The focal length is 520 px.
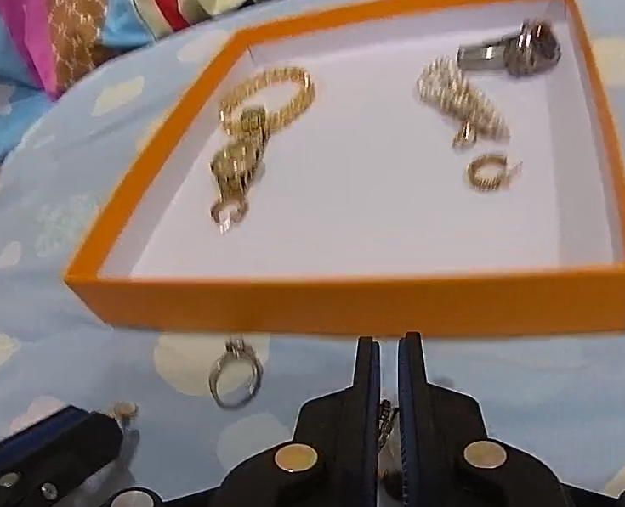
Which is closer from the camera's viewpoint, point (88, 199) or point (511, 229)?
point (511, 229)

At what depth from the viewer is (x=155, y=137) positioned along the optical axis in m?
0.26

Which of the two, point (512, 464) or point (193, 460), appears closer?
point (512, 464)

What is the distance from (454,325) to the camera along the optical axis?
149mm

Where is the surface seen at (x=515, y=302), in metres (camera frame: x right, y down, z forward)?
(0.054, 0.014, 0.134)

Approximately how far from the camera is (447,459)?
0.08 metres

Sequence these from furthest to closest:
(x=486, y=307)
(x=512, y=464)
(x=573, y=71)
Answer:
(x=573, y=71) → (x=486, y=307) → (x=512, y=464)

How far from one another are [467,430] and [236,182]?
18.1 centimetres

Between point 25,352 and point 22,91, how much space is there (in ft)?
1.59

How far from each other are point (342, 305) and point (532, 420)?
64 mm

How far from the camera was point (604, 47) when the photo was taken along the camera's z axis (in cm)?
22.7

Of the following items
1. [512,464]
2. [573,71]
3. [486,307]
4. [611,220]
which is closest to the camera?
[512,464]

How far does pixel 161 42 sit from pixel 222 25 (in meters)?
0.08

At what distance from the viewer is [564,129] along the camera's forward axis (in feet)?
0.65

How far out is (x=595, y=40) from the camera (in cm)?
23.4

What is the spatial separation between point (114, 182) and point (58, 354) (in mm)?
121

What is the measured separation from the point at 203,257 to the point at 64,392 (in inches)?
3.49

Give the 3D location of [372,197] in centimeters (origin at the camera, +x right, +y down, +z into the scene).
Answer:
(2.5, -2.3, 21.4)

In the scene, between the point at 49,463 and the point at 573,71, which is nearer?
the point at 49,463

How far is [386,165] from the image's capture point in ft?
0.74

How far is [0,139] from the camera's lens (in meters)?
0.57

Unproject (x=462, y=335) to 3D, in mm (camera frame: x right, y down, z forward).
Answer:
(44, 25, 152)

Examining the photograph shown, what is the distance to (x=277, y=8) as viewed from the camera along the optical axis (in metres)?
0.41
